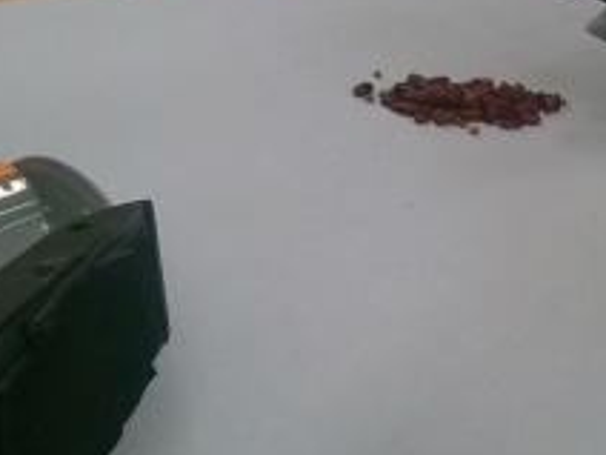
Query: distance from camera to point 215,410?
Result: About 19.3 cm.
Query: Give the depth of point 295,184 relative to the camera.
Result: It's roughly 28.6 cm from the lens.
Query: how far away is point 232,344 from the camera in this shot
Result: The depth is 21.3 cm.
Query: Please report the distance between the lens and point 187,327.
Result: That's 21.7 cm.
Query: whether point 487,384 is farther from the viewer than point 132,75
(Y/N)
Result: N
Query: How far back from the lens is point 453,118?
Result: Roughly 34.6 cm from the viewpoint.
